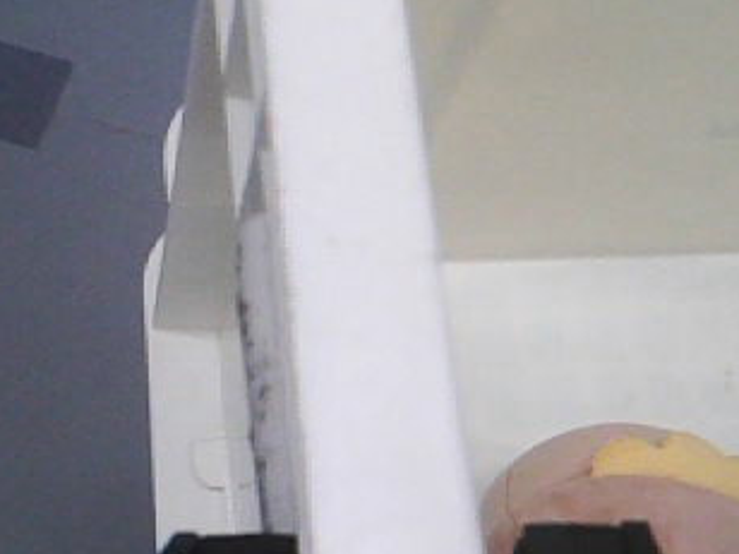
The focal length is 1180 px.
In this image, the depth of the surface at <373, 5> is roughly 112 millimetres.
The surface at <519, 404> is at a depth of 337 millimetres.
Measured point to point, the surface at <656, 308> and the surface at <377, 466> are 276 millimetres apart.
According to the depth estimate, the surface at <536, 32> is 260 millimetres from the camera.
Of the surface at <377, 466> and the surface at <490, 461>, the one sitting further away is the surface at <490, 461>.
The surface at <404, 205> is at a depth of 110 millimetres.
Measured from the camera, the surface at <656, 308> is 359 millimetres away.
